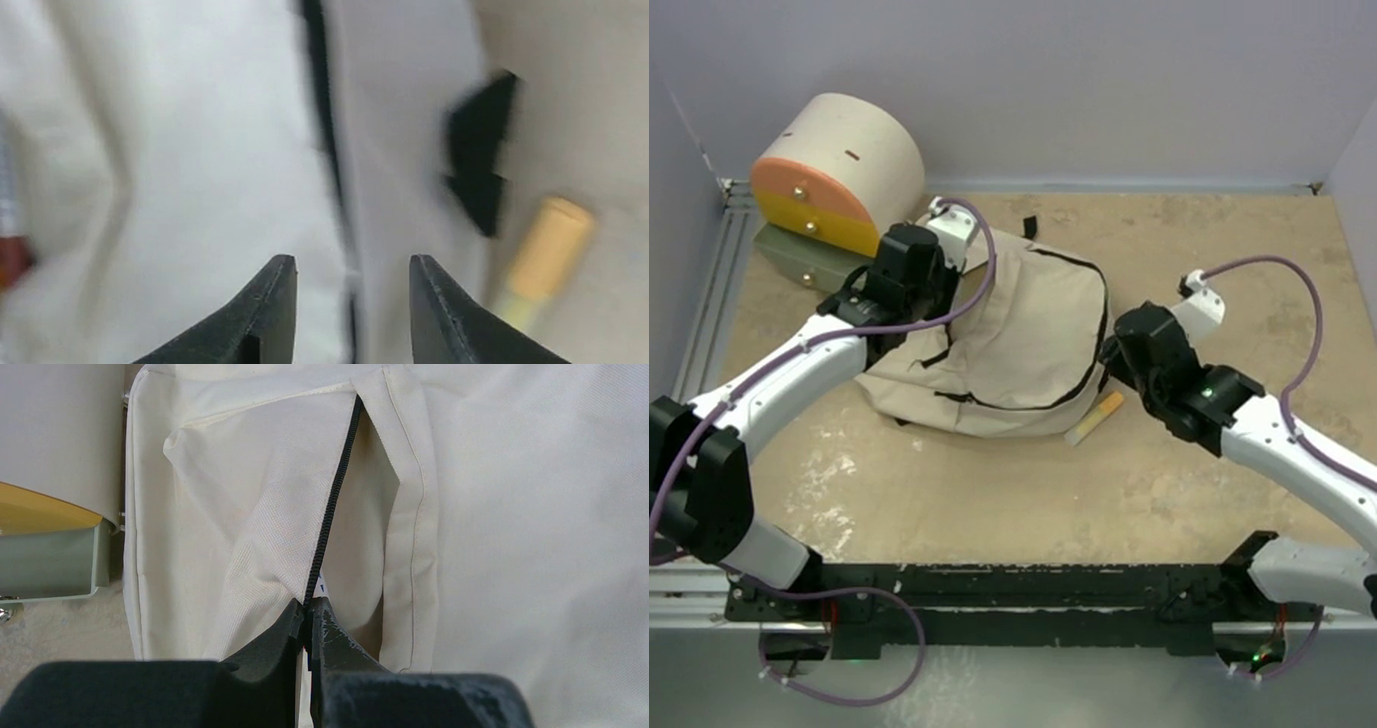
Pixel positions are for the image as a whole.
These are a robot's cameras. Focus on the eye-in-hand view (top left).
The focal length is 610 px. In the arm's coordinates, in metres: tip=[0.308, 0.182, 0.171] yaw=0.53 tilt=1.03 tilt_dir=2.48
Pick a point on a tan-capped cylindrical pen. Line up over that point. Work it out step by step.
Tan-capped cylindrical pen: pixel (546, 251)
Where the gripper would land: (524, 248)
Error right in the image ≈ 0.010 m
Error up in the image ≈ -0.001 m
Image right, in the arm's axes = (cos(yaw), sin(yaw)) = (cos(0.53), sin(0.53)) = (0.863, 0.506)
Image up, in the arm's axes = (-sin(yaw), cos(yaw)) = (-0.506, 0.863)
Move = error right * image right + error up * image up = 0.010 * (0.863, 0.506) + (-0.001) * (-0.506, 0.863) = (0.009, 0.004) m
Target = tip + move = (0.308, 0.182) + (0.009, 0.004) = (0.317, 0.186) m
Distance to move = sqrt(0.009^2 + 0.004^2) = 0.010 m
Lined up before the move (within 0.02 m)? 0.010 < 0.02, so yes
